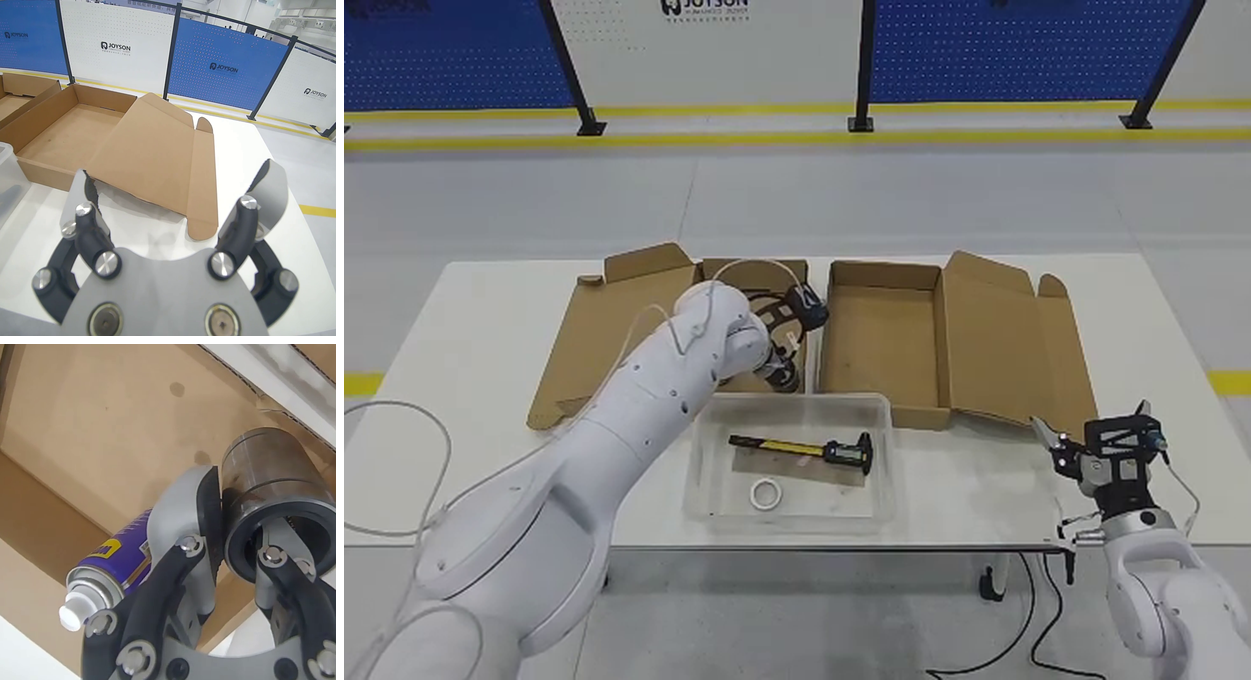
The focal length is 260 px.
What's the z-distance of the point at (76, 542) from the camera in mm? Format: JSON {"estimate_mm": 276}
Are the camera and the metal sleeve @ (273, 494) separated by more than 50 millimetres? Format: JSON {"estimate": true}
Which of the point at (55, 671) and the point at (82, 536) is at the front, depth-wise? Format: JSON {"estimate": "point at (82, 536)"}
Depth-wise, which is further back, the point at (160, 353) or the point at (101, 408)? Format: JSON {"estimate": "point at (101, 408)"}
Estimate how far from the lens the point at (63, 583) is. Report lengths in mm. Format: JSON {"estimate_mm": 249}
